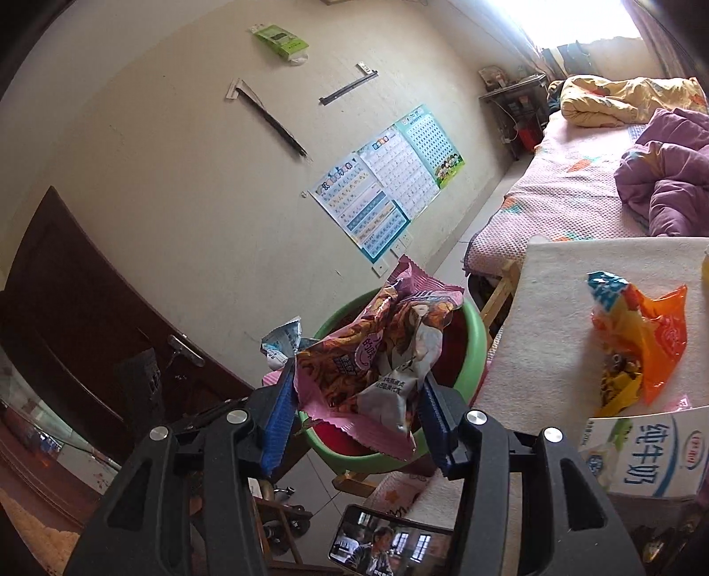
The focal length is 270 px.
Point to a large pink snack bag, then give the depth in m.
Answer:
(377, 359), 0.133 m

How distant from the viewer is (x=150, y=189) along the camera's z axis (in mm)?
1024

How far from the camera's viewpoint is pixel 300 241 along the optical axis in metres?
1.439

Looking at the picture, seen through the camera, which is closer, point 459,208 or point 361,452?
point 361,452

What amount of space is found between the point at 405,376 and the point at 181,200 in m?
1.455

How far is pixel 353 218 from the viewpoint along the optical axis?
155.0 cm

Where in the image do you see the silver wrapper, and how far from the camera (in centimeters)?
(282,341), 24.7 centimeters

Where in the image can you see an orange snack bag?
[638,341]

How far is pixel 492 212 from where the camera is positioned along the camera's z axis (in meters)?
1.878

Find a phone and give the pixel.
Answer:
(386, 543)

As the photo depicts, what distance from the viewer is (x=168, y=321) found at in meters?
1.186

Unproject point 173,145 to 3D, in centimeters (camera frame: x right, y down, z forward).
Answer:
(-95.1, -80.1, 102.5)

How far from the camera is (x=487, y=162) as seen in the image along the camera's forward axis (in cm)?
201.4

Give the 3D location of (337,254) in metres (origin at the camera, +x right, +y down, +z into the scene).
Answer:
(-0.099, -0.246, 1.546)

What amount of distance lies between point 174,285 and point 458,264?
174.0 centimetres

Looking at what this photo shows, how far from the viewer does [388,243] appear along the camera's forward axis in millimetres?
1685

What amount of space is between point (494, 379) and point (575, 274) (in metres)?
0.161

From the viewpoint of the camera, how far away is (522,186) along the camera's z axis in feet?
3.166

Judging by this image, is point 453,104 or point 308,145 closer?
point 308,145

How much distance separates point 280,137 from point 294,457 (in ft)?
6.218

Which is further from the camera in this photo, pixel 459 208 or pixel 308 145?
pixel 459 208
